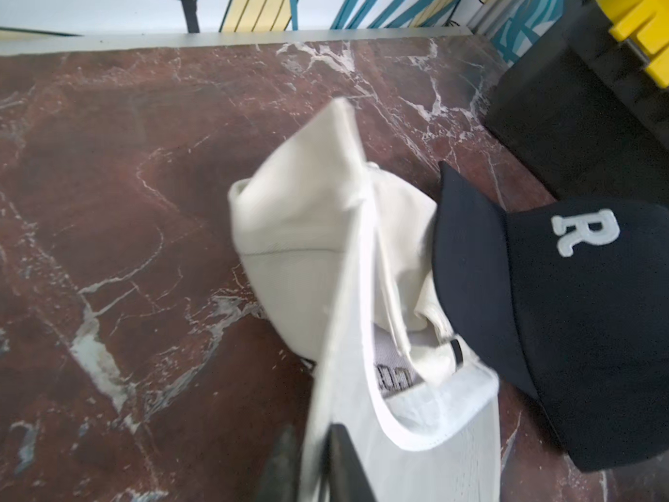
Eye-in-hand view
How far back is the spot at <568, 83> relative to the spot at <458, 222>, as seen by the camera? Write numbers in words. Eleven centimetres
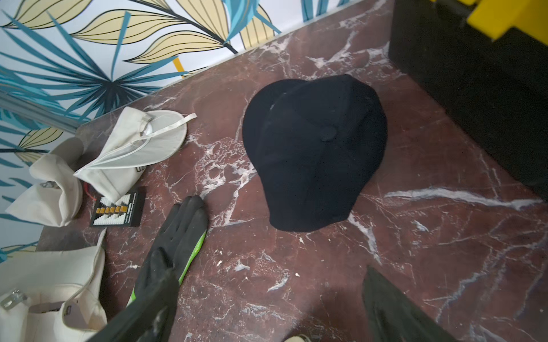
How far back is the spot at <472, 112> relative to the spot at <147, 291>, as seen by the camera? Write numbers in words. Twelve centimetres
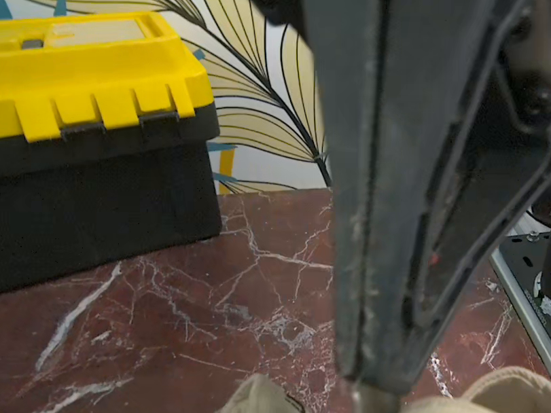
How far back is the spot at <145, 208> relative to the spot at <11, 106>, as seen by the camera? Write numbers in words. Seven centimetres
